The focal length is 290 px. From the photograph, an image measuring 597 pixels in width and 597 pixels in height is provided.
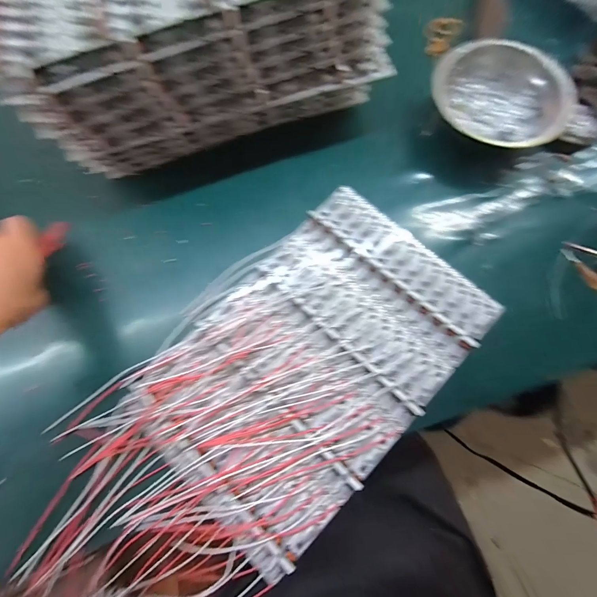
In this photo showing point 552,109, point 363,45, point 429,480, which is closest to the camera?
point 363,45

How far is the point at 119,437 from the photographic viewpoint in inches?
9.78

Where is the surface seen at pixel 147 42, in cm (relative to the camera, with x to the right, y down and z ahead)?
(-10.7, -18.1, 20.3)

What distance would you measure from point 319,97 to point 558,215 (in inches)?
10.79

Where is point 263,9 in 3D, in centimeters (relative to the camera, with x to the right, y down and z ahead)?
(-2.6, -21.5, 21.3)

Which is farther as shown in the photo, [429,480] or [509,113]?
[429,480]

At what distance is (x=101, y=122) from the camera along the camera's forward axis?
0.238 meters

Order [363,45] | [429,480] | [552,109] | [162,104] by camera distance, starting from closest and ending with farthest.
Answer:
1. [162,104]
2. [363,45]
3. [552,109]
4. [429,480]

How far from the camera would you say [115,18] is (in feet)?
0.652

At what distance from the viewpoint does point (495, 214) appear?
11.44 inches

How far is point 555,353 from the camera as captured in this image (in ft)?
1.494

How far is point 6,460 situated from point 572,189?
0.664m

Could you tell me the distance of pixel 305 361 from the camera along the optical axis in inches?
10.21

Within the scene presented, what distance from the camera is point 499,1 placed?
1.162 feet

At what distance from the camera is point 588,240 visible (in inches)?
11.15

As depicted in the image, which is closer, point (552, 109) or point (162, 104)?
point (162, 104)

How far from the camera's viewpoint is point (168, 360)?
26.3 cm

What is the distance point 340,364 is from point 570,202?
286 millimetres

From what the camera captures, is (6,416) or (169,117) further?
(6,416)

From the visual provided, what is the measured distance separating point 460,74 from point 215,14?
0.849ft

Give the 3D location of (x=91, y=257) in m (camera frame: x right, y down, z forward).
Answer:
(-0.229, -0.045, 0.316)

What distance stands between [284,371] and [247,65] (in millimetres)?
259

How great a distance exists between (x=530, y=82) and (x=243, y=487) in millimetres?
487
